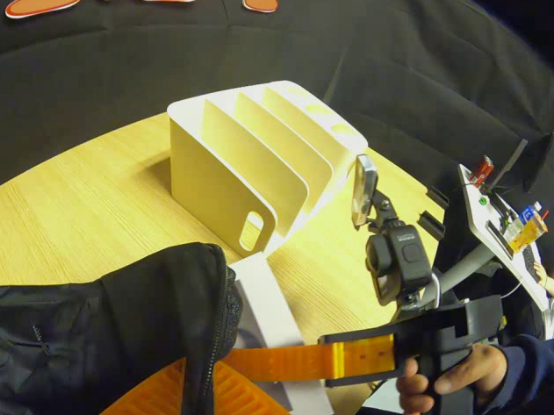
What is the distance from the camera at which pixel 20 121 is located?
33.0cm

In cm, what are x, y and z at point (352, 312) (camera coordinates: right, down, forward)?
(13.5, 18.6, 42.6)

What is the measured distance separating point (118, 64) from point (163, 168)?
273 millimetres

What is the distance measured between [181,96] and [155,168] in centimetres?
28.0

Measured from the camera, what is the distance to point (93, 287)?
0.257 metres

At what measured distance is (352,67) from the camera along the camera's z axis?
3.062 ft

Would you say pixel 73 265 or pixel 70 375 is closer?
pixel 70 375

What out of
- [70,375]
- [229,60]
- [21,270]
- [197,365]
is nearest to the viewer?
[197,365]

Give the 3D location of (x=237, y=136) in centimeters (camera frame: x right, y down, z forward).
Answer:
(-5.5, -12.6, 42.4)

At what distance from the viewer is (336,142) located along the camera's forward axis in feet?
1.725

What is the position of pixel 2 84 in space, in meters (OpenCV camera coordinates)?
(-0.396, -0.265, 0.247)

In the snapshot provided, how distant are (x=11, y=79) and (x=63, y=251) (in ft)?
1.169

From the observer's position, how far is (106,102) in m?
0.482

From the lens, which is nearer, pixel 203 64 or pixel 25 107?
pixel 25 107

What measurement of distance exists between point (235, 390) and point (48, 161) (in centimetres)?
62.4

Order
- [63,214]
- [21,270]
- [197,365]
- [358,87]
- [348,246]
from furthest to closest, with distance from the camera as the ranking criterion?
[358,87] → [348,246] → [63,214] → [21,270] → [197,365]

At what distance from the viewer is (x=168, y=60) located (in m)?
0.525

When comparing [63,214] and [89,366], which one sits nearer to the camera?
[89,366]

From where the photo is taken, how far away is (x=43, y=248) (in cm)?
32.5

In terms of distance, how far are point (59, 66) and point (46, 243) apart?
0.363 meters

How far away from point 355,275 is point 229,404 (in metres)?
0.432

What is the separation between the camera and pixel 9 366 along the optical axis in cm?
14.9

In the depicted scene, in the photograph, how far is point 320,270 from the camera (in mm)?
464
